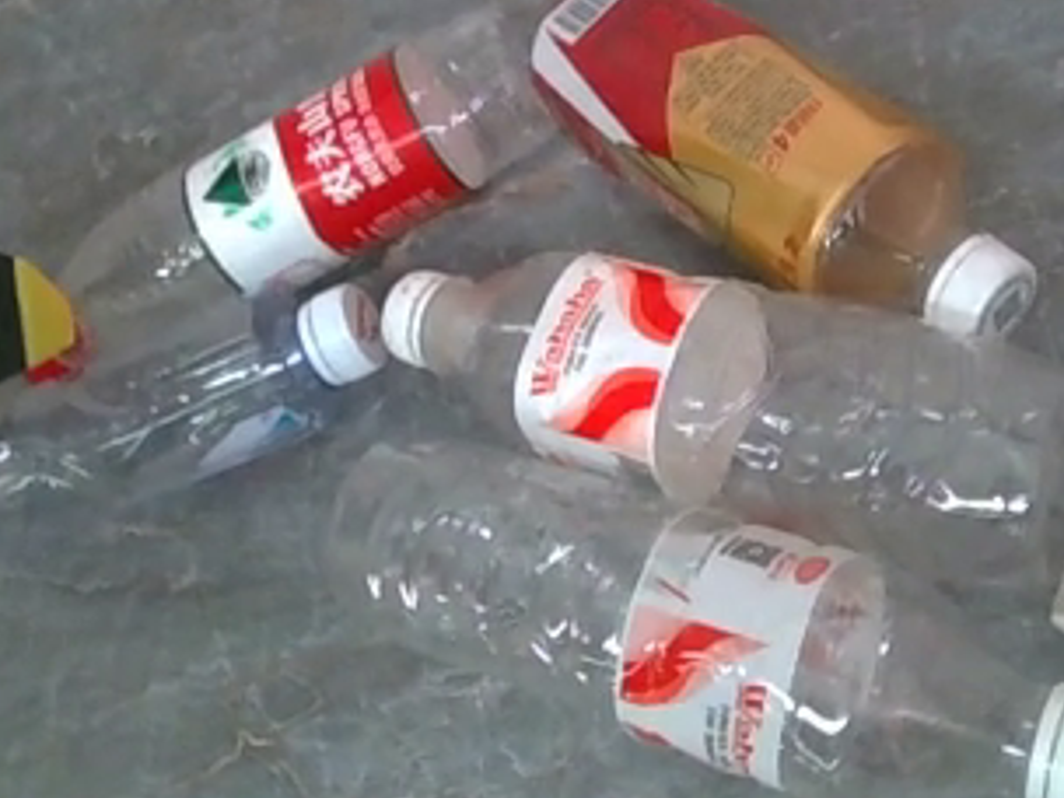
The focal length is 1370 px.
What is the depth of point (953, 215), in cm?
40.7
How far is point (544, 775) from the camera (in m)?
0.406
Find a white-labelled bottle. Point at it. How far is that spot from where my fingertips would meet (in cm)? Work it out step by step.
Where the fingertips would meet: at (649, 772), depth ≈ 9.3 cm
White-labelled bottle: at (757, 652), depth ≈ 33.2 cm
Ahead = object depth − fingertip depth = 33.2 − 9.3 = 23.9 cm
Right of the fingertips ≈ 2.7 cm
Down from the fingertips ≈ 6.1 cm
Distance = √(ahead² + right² + down²) = √(23.9² + 2.7² + 6.1²) = 24.8 cm
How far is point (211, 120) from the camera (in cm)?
60.0
